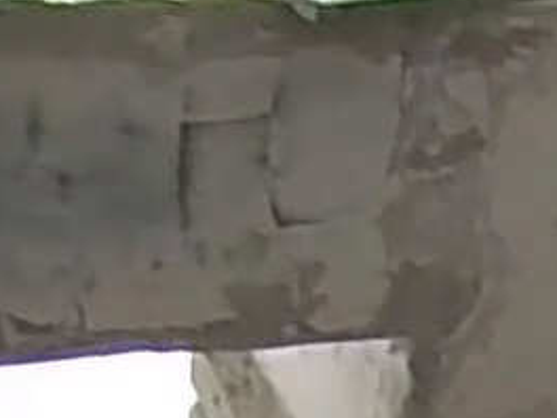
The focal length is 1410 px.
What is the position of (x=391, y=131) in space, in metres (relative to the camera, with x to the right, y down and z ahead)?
(0.024, -0.017, 0.302)

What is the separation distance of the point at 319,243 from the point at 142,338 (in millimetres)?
43

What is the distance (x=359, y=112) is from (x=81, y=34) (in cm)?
6.1

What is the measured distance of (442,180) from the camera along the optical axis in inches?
12.20

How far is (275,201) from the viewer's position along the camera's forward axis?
0.301m

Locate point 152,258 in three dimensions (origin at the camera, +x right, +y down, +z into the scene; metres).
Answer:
(-0.026, 0.010, 0.299)

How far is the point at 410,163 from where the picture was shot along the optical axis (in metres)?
0.306

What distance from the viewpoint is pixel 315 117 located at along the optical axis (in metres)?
0.297

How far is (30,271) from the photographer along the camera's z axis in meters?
0.291

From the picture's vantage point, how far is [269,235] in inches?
11.97

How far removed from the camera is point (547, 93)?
1.021 feet

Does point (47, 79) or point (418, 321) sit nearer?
point (47, 79)

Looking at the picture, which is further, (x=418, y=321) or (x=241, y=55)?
(x=418, y=321)

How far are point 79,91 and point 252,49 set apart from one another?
35 mm

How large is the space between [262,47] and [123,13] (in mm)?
29

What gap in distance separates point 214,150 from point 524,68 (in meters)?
0.071

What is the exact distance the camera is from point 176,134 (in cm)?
28.9

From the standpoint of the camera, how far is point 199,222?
299 mm

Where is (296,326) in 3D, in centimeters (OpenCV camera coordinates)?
(0.4, 2.6, 31.5)

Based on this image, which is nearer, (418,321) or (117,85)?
(117,85)

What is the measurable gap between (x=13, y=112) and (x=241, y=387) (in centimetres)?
21.9
